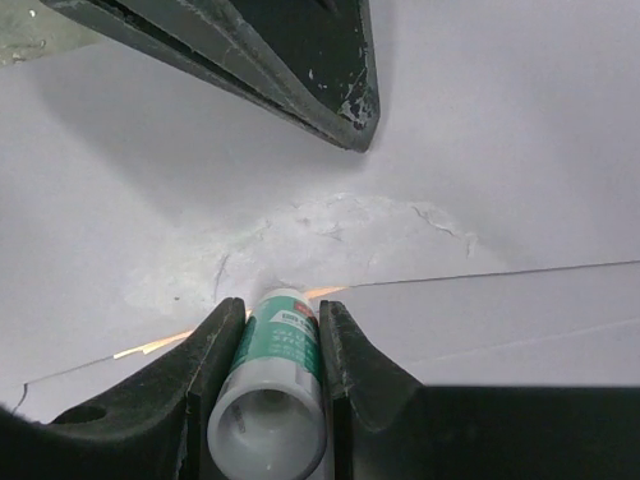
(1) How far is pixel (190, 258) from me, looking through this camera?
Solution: 16 cm
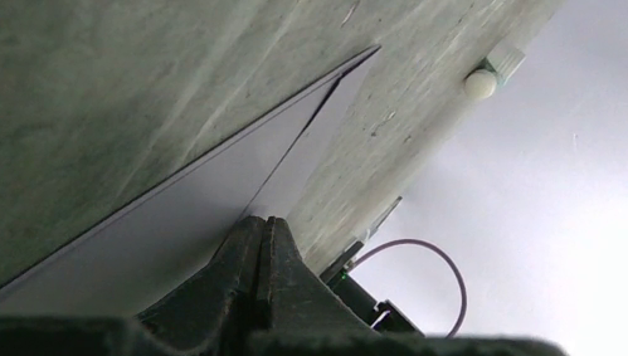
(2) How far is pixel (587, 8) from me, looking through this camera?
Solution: 75 cm
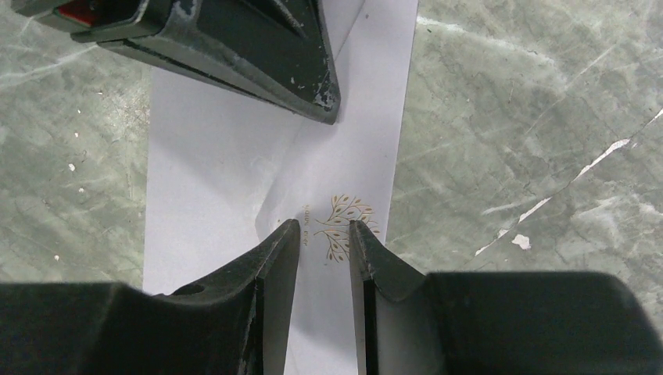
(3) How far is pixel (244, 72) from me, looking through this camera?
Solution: 9 cm
